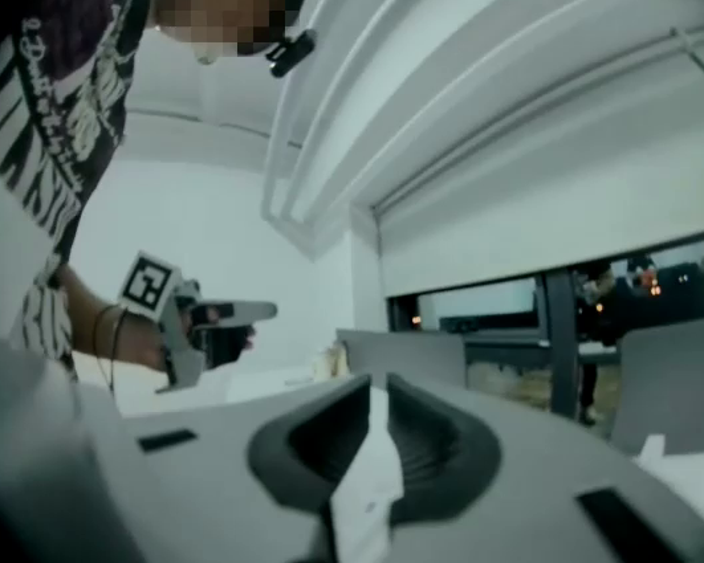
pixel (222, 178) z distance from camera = 167.0 centimeters
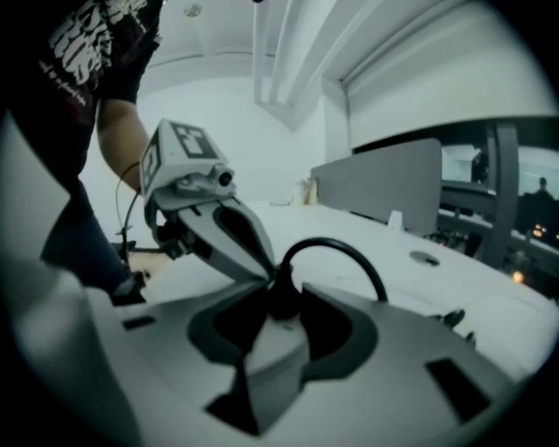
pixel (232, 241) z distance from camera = 11.7 centimeters
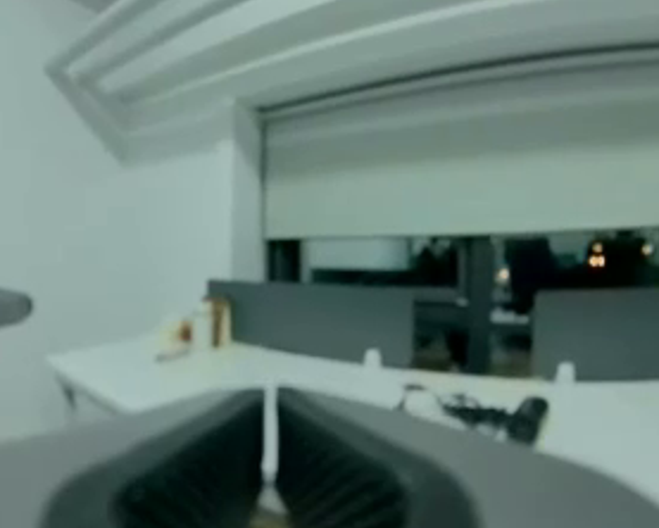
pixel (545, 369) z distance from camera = 91.2 centimeters
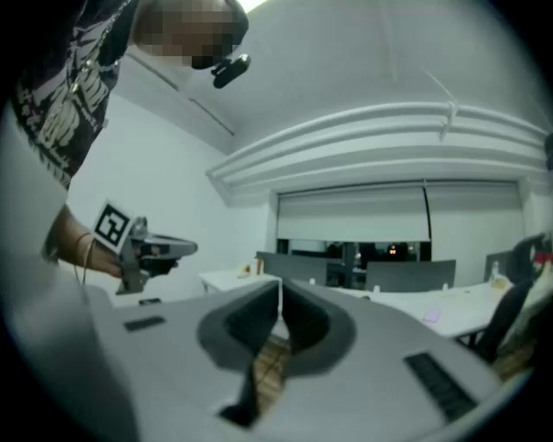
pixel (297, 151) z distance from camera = 119.2 centimeters
